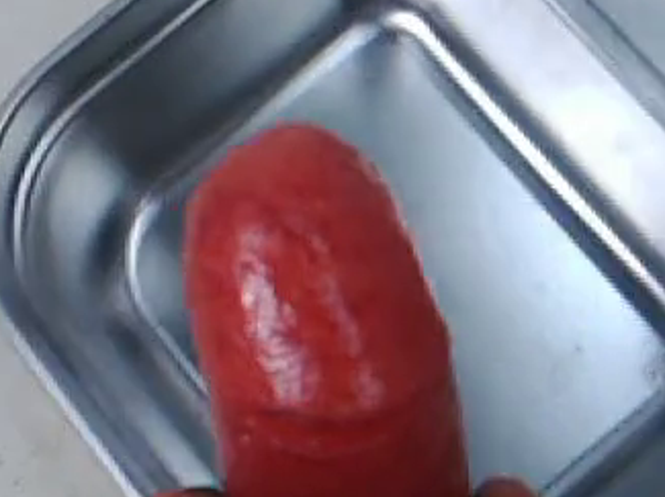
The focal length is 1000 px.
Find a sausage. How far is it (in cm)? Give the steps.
Position in the image: (316, 322)
Opposite edges: (226, 486), (466, 466)
Size in the image = √((466 - 226)² + (486 - 466)²) = 241 px
Real size ≈ 2.5 cm
Depth = focal length · real size / size in the image = 1000 · 2.5 / 241 = 10.4 cm
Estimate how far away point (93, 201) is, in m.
0.233
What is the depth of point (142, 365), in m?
0.244
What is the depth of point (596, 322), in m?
0.244
